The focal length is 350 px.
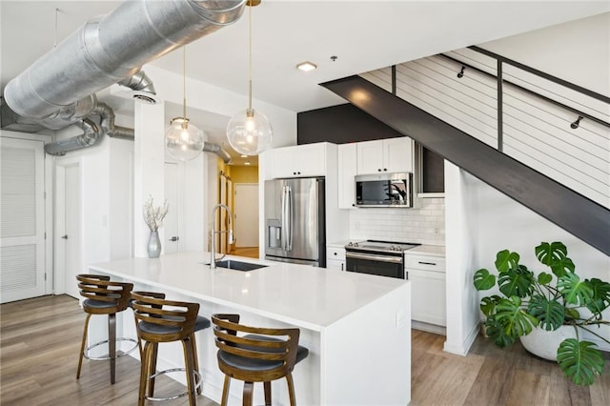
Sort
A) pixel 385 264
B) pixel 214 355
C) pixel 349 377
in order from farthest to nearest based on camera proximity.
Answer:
1. pixel 385 264
2. pixel 214 355
3. pixel 349 377

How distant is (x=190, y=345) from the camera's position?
2344 millimetres

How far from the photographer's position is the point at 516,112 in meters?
3.80

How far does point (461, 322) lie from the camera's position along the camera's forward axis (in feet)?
10.9

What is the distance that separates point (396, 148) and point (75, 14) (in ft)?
11.1

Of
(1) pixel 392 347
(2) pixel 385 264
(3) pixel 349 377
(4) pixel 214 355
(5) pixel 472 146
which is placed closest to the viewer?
(3) pixel 349 377

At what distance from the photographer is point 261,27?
2770 millimetres

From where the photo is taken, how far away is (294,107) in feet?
17.0

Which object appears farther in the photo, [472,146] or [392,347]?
[472,146]

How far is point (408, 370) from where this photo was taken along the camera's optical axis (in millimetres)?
2457

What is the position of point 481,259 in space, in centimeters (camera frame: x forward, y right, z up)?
(404, 206, -66)

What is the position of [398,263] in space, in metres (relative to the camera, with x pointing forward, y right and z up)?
(3.97, 1.08, -0.69)

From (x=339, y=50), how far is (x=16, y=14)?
2551 millimetres

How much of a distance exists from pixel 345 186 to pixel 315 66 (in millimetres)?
1729

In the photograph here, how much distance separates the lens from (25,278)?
5383 mm

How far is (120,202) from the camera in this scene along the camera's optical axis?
474cm

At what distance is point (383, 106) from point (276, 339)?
265 centimetres

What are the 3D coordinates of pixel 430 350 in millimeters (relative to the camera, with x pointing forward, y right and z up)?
(3434, 1243, -1460)

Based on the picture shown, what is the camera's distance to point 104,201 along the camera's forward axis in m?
4.72

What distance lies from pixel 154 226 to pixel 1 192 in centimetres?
336

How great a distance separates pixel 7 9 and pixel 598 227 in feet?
15.2

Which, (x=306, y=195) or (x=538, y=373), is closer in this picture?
(x=538, y=373)

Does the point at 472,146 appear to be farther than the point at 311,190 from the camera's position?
No
